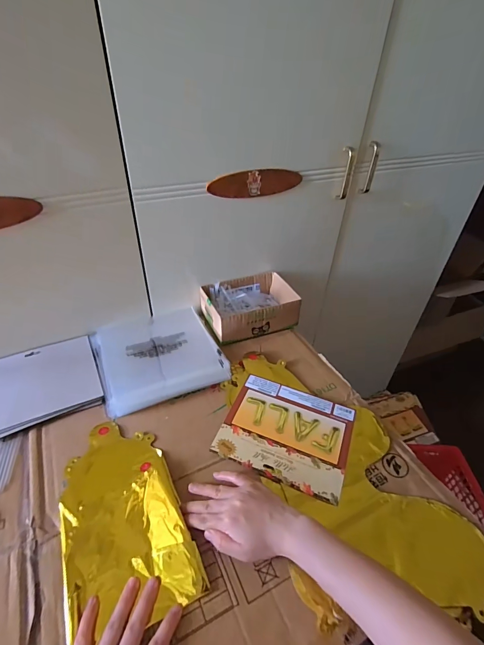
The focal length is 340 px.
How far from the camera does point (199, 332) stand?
697 mm

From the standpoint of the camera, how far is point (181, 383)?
0.601m

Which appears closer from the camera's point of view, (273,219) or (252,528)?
(252,528)

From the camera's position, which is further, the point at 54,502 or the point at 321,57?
the point at 321,57

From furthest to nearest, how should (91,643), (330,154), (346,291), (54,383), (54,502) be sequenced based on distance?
(346,291) > (330,154) > (54,383) > (54,502) > (91,643)

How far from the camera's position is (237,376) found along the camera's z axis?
2.025 feet

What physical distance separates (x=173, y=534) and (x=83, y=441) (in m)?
0.201

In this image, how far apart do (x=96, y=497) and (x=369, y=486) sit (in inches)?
14.64

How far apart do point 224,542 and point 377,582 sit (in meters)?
0.166

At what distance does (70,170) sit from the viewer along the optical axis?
1112 mm

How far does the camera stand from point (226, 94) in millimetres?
679

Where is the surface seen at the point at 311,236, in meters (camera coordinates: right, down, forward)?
(0.162, -0.200, 0.788)

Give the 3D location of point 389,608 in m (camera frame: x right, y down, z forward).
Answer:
(0.140, 0.272, 0.321)

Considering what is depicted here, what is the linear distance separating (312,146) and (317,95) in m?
0.087

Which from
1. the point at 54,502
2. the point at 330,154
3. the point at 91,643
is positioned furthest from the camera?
the point at 330,154

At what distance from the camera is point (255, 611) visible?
14.58 inches

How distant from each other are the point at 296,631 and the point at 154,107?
2.767 ft

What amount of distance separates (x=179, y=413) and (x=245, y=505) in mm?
198

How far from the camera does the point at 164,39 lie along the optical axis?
23.82 inches

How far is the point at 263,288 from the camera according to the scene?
0.792m

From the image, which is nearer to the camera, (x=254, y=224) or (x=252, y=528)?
(x=252, y=528)

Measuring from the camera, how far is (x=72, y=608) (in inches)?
14.35

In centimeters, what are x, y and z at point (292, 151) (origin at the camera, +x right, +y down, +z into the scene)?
(10.8, -36.3, 71.5)
